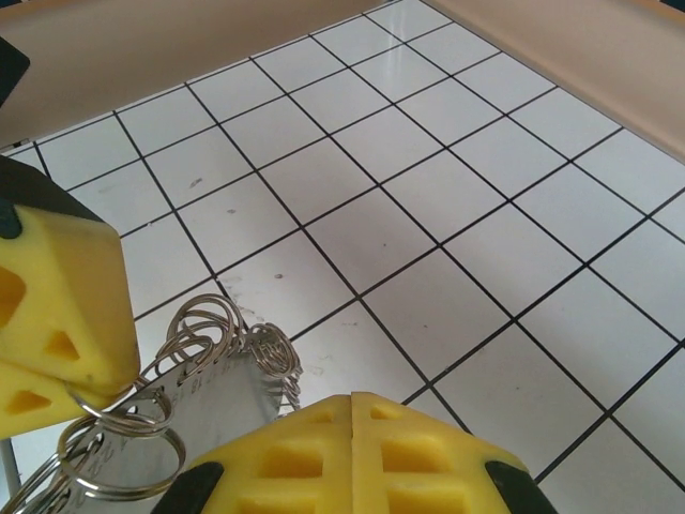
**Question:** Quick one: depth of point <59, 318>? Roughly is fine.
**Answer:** It's roughly 76 mm from the lens.

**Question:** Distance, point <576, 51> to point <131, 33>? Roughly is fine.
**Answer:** My estimate is 593 mm.

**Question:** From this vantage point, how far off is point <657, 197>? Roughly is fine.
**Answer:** 450 mm or so.

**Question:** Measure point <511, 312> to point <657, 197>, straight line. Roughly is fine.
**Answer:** I'd say 229 mm.

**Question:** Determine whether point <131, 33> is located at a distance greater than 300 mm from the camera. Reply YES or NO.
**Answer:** YES.

